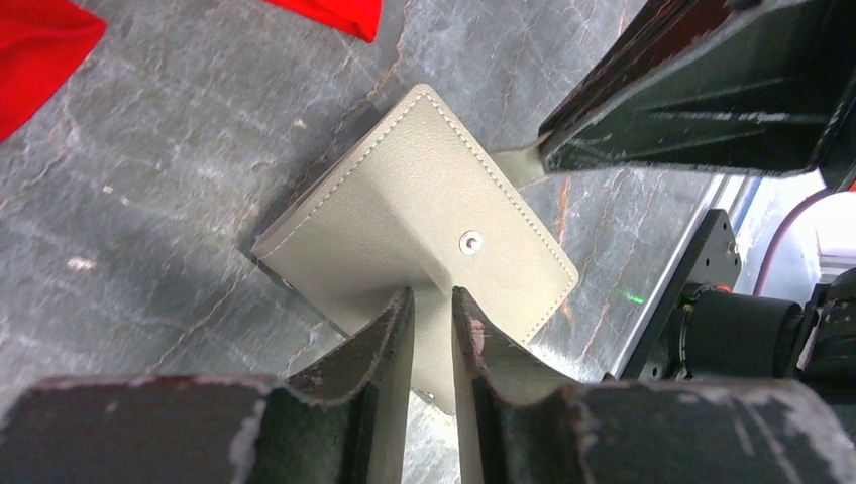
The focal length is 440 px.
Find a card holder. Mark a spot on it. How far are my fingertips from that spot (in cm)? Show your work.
Where the fingertips would meet: pixel (429, 298), depth ≈ 14.9 cm
Card holder: pixel (404, 216), depth ≈ 14.0 cm
Ahead = object depth - fingertip depth = 14.0 - 14.9 = -0.9 cm
Right of the fingertips ≈ -0.8 cm
Down from the fingertips ≈ -2.7 cm
Straight-line distance = √(ahead² + right² + down²) = √((-0.9)² + (-0.8)² + (-2.7)²) = 3.0 cm
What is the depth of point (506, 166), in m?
0.167
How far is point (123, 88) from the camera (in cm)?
11.5
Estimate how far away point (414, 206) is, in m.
0.141
